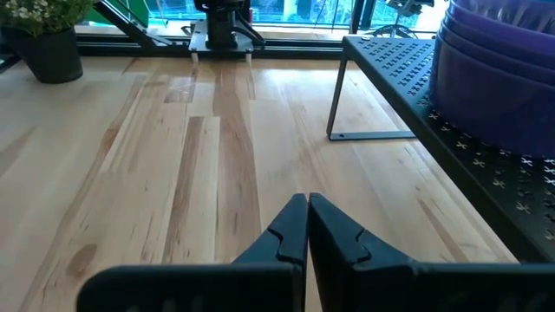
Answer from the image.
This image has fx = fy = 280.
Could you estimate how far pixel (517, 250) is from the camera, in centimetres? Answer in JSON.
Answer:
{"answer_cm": 12.5}
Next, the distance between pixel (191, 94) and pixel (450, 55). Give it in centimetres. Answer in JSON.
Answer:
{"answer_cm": 38.8}
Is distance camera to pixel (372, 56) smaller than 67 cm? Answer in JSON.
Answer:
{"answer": true}
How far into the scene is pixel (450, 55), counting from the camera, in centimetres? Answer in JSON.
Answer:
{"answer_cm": 16.3}
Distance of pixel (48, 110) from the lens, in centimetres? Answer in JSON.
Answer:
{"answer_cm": 39.7}
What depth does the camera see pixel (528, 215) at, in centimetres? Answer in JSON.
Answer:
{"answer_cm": 12.8}
